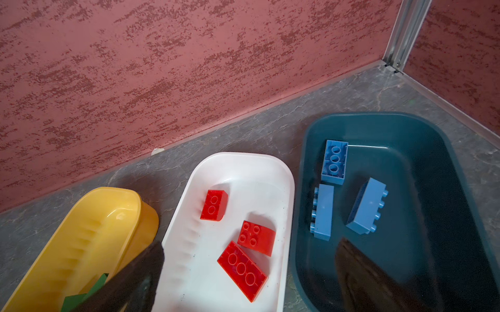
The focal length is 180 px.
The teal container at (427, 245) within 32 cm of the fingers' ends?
Yes.
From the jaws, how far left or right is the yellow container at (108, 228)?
Left 27.3 cm.
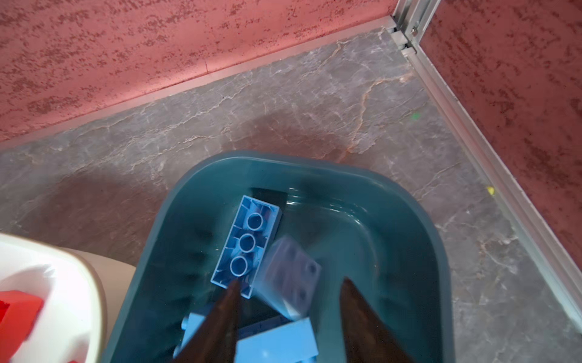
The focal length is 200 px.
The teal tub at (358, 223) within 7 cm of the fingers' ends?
No.
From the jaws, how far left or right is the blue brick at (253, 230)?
Left 2.5 cm.
